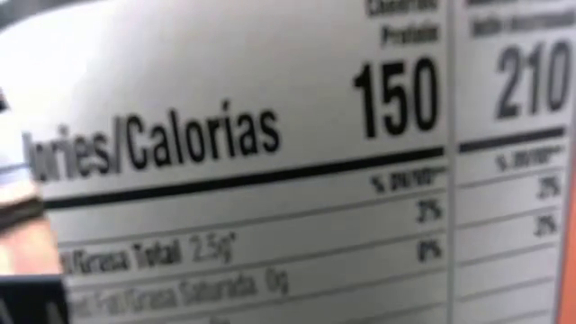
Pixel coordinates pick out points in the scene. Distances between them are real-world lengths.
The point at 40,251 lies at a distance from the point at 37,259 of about 0.023 meters.
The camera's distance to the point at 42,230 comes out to 0.631 meters.
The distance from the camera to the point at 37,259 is 0.567 meters.
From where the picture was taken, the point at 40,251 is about 0.585 meters away.
